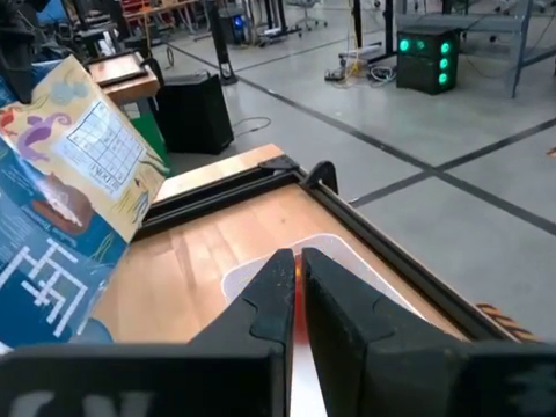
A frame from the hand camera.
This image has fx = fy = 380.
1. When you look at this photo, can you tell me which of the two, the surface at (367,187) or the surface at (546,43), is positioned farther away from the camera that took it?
surface at (546,43)
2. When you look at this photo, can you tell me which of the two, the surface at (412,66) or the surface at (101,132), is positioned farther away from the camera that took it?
surface at (412,66)
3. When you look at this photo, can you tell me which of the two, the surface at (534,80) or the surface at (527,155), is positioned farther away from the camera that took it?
surface at (534,80)
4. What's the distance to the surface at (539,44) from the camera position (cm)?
307
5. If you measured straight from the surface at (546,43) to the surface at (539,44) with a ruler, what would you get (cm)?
13
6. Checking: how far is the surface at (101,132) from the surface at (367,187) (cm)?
191
